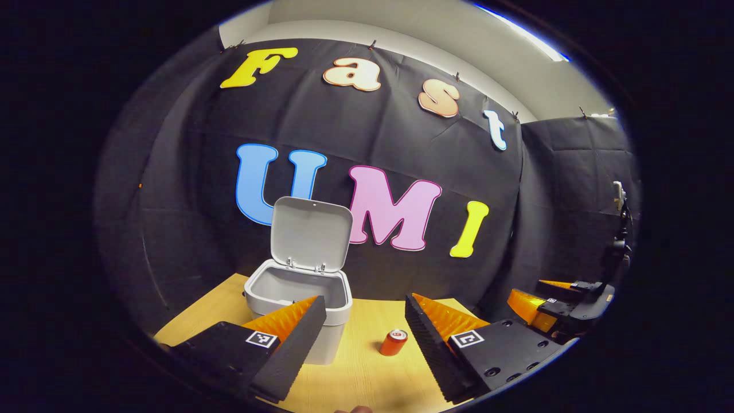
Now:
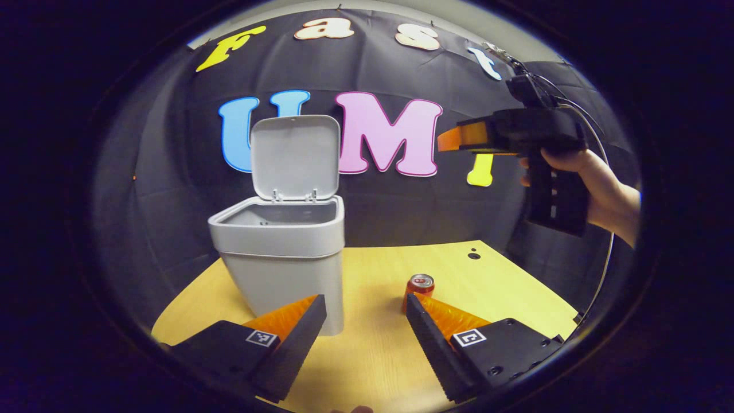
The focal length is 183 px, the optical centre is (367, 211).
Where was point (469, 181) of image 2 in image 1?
[451, 254]
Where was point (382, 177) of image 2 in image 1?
[377, 248]
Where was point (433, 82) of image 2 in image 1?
[441, 159]
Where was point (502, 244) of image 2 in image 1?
[474, 300]
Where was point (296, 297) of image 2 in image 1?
hidden
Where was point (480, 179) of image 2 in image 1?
[461, 252]
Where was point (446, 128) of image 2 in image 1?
[441, 208]
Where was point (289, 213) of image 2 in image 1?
[300, 278]
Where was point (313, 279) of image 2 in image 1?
[323, 337]
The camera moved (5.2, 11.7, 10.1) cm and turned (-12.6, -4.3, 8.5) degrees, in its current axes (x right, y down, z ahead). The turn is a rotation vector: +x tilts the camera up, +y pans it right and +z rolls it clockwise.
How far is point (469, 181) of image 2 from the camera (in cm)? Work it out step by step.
Same point in image 1: (451, 254)
Lens distortion: too large to triangulate
Estimated depth: about 64.6 cm
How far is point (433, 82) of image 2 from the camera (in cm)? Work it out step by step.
Same point in image 1: (441, 159)
Lens distortion: too large to triangulate
Estimated depth: about 45.9 cm
